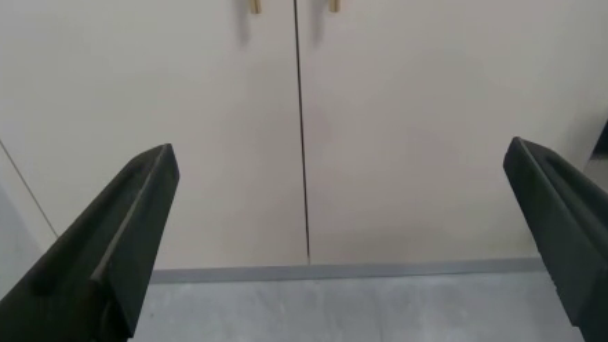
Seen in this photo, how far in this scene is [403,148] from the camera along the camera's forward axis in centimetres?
60.2

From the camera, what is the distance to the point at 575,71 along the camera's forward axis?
0.526 meters

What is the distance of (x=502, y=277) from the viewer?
0.832 meters

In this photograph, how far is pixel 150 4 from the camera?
47.4cm

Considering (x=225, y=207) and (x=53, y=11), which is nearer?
(x=53, y=11)

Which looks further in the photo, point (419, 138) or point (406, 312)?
point (406, 312)

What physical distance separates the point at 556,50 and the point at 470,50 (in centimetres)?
10.1

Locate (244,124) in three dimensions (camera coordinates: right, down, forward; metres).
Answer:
(-0.074, -0.058, 0.573)

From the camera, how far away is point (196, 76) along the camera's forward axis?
52.9 cm

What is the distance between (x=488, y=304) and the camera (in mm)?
794

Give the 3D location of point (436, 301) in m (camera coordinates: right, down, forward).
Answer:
(0.243, 0.238, 0.803)

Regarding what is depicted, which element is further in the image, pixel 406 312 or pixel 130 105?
pixel 406 312

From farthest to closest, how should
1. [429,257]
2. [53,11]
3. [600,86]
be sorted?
[429,257] → [600,86] → [53,11]

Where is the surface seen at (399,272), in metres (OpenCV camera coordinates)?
(0.182, 0.192, 0.837)

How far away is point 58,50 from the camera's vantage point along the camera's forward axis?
1.654 feet

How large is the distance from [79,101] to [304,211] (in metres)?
0.337

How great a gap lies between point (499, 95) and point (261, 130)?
30.3cm

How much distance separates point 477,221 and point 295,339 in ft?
1.191

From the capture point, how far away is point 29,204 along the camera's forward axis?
65.3cm

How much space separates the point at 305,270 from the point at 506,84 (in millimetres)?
476

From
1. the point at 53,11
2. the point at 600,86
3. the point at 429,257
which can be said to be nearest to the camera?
the point at 53,11

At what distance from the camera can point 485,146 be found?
601 mm

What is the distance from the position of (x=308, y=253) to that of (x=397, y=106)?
302 mm
